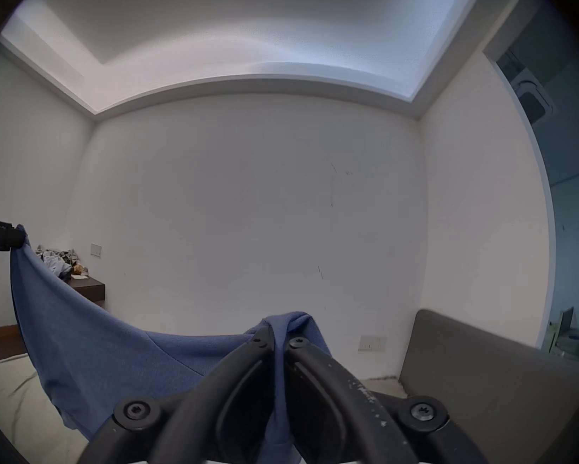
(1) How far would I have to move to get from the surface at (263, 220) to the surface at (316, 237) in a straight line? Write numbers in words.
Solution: thirty-three centimetres
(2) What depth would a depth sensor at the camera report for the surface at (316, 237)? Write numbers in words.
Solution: one hundred fourteen centimetres
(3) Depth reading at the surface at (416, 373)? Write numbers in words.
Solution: seventy-nine centimetres
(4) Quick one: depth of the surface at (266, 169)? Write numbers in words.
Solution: one hundred twenty-one centimetres
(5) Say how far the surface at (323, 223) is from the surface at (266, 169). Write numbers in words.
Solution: forty-eight centimetres
